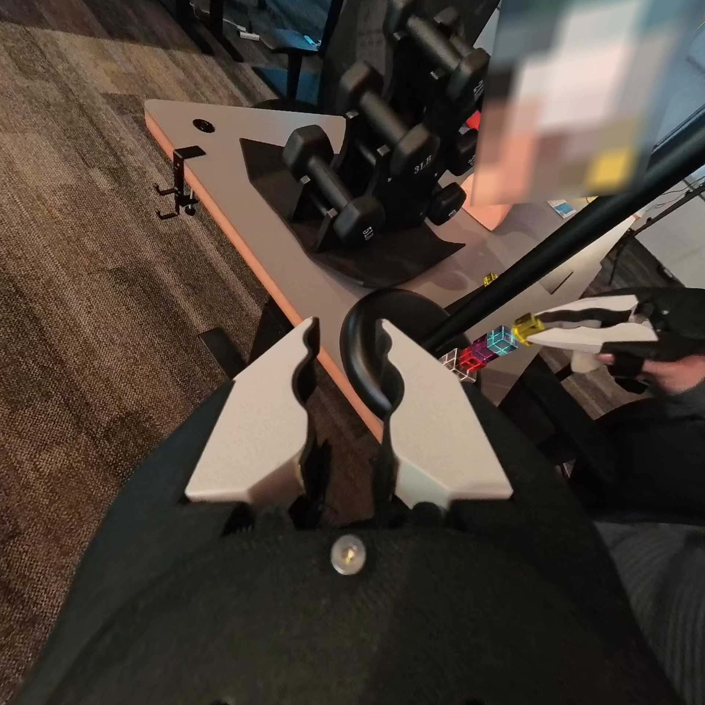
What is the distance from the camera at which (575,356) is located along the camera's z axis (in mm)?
319

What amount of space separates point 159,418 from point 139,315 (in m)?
0.369

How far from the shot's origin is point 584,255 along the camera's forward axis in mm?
1082

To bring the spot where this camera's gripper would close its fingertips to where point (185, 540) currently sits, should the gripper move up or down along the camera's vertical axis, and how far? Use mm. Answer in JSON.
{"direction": "down", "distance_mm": 50}

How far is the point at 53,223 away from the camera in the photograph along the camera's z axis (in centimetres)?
102.7

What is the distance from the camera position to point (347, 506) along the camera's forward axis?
100.0 cm

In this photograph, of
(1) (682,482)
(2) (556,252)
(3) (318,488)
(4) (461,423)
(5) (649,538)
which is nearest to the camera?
(4) (461,423)

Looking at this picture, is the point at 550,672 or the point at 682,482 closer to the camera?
the point at 550,672

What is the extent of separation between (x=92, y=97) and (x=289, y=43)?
42.16 inches

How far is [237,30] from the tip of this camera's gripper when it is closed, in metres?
3.287

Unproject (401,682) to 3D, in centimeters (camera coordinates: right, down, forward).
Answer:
(0.6, 4.2, 3.8)

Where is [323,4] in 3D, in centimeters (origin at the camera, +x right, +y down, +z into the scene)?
(-32.5, -387.4, 329.7)

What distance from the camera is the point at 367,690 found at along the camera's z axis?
37mm

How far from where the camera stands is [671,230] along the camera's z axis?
12.981 feet

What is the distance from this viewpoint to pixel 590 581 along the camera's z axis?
0.050m

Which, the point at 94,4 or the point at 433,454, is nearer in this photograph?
the point at 433,454

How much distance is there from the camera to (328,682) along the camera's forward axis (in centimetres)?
3.8

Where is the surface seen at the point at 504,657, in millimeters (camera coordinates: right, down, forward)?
(21, 41, 40)

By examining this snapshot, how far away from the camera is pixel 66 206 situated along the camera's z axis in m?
1.072

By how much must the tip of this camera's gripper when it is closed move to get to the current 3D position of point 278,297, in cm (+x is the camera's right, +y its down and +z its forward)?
(-11.0, -6.5, 28.4)

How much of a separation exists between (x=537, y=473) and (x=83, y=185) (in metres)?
1.662

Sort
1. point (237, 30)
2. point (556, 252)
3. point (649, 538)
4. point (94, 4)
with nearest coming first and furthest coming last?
1. point (556, 252)
2. point (649, 538)
3. point (94, 4)
4. point (237, 30)

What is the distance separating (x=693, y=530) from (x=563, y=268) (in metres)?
0.823

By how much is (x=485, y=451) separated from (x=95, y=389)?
1106 millimetres

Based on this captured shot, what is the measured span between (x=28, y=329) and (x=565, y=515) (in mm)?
1270

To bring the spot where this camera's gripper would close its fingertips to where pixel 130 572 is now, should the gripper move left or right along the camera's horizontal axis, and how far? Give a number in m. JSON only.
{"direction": "left", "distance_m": 0.038}

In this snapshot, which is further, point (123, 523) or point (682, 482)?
point (682, 482)
